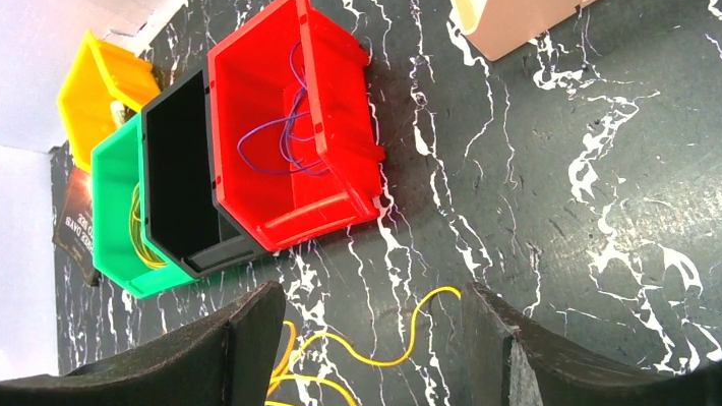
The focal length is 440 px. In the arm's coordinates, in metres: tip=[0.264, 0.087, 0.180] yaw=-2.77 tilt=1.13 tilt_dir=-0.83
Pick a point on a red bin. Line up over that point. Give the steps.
Red bin: pixel (291, 52)
Spot straight below the gripper: (536, 294)
Gap right in the image ≈ -0.186 m
Gap up in the image ≈ 0.210 m
Image right, in the arm's axes = (cos(yaw), sin(yaw)) = (cos(-2.77), sin(-2.77)) = (-0.932, -0.363)
Image up, in the arm's axes = (-sin(yaw), cos(yaw)) = (0.363, -0.932)
Move = gap right * image right + gap up * image up = -0.186 * (-0.932, -0.363) + 0.210 * (0.363, -0.932) = (0.250, -0.128) m
Target = tip + move = (0.264, 0.087) + (0.250, -0.128) = (0.514, -0.041) m
Distance to move = sqrt(0.250^2 + (-0.128)^2) = 0.281 m
Lined up to begin with (within 0.02 m)? 0.281 >= 0.02, so no
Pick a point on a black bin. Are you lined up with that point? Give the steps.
Black bin: pixel (192, 232)
Spot straight below the gripper: (536, 294)
Gap right in the image ≈ -0.341 m
Gap up in the image ≈ 0.067 m
Image right, in the arm's axes = (cos(yaw), sin(yaw)) = (cos(-2.77), sin(-2.77)) = (-0.932, -0.363)
Image up, in the arm's axes = (-sin(yaw), cos(yaw)) = (0.363, -0.932)
Move = gap right * image right + gap up * image up = -0.341 * (-0.932, -0.363) + 0.067 * (0.363, -0.932) = (0.342, 0.061) m
Target = tip + move = (0.264, 0.087) + (0.342, 0.061) = (0.606, 0.148) m
Distance to move = sqrt(0.342^2 + 0.061^2) = 0.347 m
Lined up (within 0.02 m)? 0.347 >= 0.02, so no
